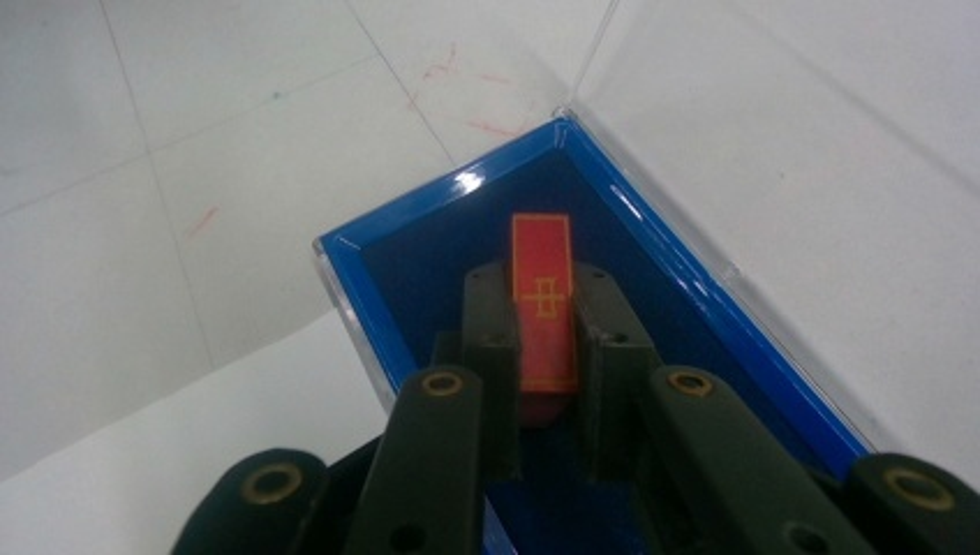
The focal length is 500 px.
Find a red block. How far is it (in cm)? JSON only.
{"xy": [542, 241], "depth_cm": 9.7}
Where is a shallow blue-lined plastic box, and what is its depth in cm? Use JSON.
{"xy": [398, 257], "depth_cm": 13.5}
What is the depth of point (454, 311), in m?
0.127
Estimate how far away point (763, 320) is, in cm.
13.8
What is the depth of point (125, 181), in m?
0.174
